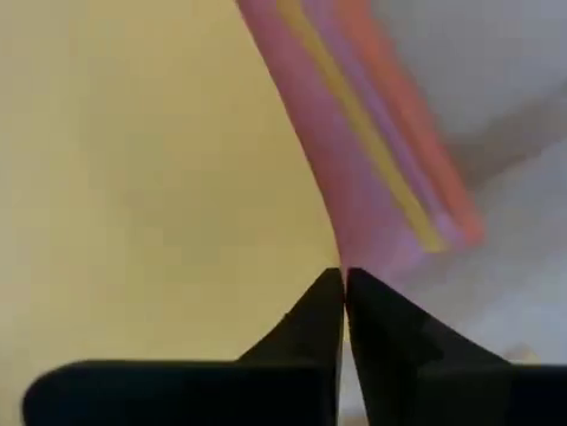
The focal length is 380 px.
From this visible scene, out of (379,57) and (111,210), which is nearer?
(379,57)

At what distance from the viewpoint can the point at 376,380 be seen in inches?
2.77

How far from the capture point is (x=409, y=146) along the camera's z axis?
0.112m

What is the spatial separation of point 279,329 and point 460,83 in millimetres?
83

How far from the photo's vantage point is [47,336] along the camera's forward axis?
16.5 centimetres

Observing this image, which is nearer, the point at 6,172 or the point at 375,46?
the point at 375,46

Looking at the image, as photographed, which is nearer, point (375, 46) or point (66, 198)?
point (375, 46)

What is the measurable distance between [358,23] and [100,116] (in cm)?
8.0

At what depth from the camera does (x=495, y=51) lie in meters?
0.099

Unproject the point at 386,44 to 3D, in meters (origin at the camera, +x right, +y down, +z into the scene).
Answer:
(0.028, -0.045, 0.101)

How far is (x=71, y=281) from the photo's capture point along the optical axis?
14.9 cm

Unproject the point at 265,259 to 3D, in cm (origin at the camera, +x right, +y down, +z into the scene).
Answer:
(-0.6, 1.6, 13.4)

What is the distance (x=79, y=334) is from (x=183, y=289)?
2.19 inches

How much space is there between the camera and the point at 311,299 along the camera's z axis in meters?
0.080

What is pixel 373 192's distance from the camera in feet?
0.391

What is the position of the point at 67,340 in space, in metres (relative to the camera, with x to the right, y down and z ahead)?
(-0.091, 0.054, 0.165)

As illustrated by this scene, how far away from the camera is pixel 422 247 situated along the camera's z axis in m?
0.126

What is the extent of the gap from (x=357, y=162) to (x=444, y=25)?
4.3 cm

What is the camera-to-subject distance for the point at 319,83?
10.7 centimetres

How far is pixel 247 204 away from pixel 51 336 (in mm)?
110

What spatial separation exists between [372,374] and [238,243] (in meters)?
0.071
